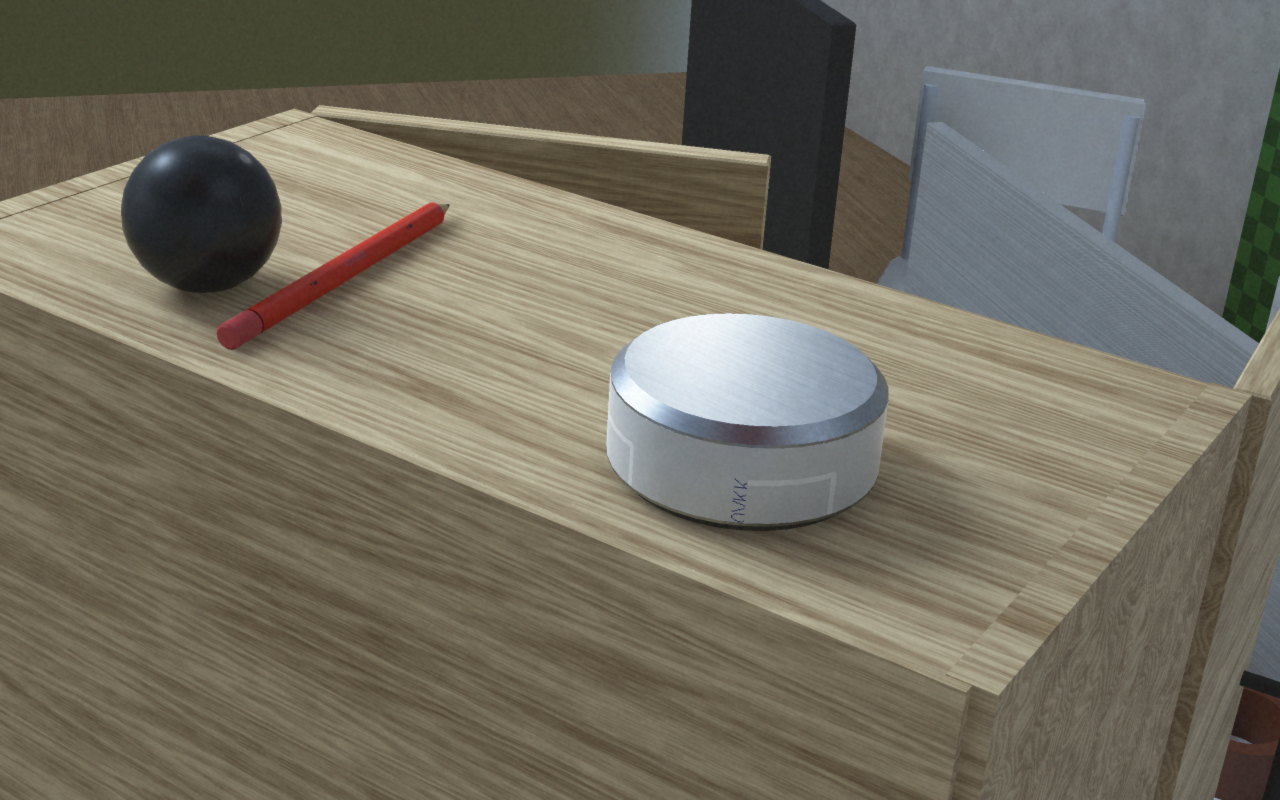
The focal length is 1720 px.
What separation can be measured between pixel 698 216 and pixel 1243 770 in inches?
31.11

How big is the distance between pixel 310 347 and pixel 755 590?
202 mm

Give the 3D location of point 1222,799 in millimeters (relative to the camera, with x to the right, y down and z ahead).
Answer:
(461, 316, 1363)

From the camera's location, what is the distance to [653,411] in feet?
1.641

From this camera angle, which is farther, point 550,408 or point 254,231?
point 254,231

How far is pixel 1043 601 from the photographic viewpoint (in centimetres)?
48.1

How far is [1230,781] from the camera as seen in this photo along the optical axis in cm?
135.4

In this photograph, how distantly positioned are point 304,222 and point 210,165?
98 millimetres

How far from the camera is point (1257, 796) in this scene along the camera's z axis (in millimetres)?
1359

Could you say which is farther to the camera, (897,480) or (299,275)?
(299,275)

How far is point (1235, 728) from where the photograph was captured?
1435 millimetres

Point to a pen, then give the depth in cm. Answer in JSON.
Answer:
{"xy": [328, 276], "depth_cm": 63.4}

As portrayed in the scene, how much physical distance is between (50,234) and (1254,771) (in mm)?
1041

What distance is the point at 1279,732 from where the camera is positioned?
1397 millimetres

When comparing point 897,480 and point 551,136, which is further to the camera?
point 551,136

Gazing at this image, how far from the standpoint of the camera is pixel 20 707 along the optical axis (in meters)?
0.726

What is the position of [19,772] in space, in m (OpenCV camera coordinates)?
(-0.269, 0.161, 0.747)

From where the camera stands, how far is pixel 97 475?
0.631m

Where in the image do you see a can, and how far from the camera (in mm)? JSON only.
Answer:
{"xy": [746, 421], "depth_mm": 492}
